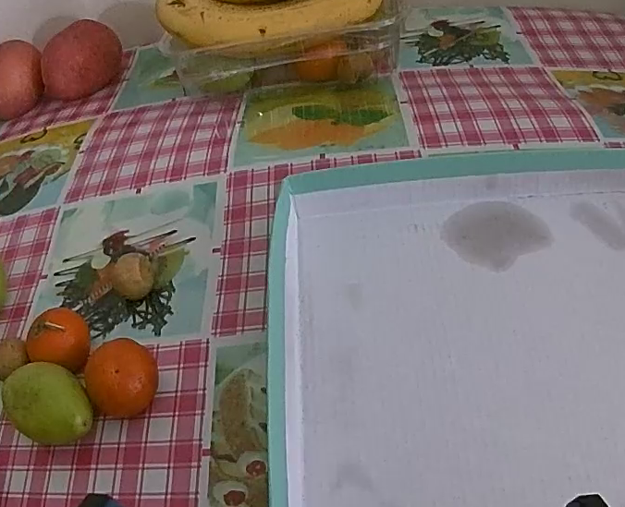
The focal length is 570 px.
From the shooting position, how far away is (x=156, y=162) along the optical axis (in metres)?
0.38

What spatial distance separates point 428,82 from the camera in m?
0.42

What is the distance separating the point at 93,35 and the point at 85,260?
25.1cm

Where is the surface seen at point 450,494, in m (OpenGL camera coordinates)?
(0.056, -0.096, -0.208)

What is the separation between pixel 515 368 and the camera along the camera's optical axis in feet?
0.80

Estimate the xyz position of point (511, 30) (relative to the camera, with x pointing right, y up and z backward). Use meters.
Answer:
(0.177, 0.210, -0.471)

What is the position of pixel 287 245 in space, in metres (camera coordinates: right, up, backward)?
(-0.013, 0.004, -0.299)

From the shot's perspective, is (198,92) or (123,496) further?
(198,92)

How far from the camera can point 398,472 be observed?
0.22m

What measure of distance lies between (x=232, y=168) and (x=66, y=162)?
0.15 meters

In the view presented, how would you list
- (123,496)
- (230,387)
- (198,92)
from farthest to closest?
1. (198,92)
2. (230,387)
3. (123,496)

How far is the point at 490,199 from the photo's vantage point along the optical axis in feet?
1.04

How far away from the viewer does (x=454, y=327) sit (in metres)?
0.26

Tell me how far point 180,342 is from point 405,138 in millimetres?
191

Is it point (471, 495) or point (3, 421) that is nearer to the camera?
point (471, 495)

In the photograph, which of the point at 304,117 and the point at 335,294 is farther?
the point at 304,117

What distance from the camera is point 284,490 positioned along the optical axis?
19.8cm

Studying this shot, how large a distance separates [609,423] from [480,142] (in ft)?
0.65

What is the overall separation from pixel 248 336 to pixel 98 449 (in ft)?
0.31

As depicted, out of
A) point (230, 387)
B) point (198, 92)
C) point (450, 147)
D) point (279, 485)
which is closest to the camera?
point (279, 485)

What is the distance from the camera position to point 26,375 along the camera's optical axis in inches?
9.46

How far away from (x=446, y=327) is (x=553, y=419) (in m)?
0.07

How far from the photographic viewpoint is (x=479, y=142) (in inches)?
13.73
